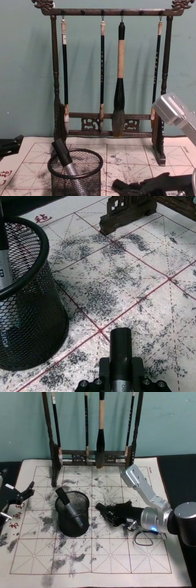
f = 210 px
Estimate depth: the spot at pixel (x=139, y=252). Give it in millimetres. A rough figure will do. Depth: 274 millimetres.
Which object lies further away from the lens, the spot at pixel (x=81, y=361) or the spot at pixel (x=178, y=227)? It would be the spot at pixel (x=178, y=227).
Less than 100 millimetres between the lens and the spot at pixel (x=183, y=219)? Answer yes or no. No.
